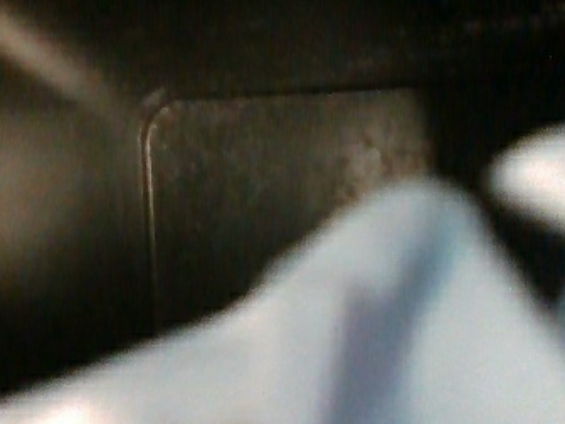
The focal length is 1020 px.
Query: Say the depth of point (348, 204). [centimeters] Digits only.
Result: 18.3
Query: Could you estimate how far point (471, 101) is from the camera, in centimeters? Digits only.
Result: 18.3
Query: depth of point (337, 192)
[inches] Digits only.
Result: 7.2
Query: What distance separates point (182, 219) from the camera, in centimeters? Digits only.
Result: 18.2
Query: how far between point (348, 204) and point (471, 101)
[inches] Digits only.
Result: 1.1
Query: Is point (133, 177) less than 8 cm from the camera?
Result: No
